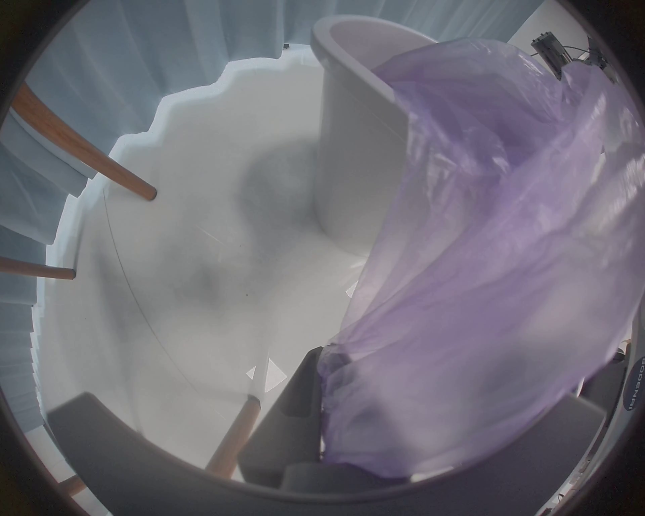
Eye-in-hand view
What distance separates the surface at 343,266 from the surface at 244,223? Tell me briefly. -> They're about 17.6cm apart.
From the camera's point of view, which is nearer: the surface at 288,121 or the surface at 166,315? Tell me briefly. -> The surface at 166,315 is nearer.
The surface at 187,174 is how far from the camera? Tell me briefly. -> Around 26.3cm.
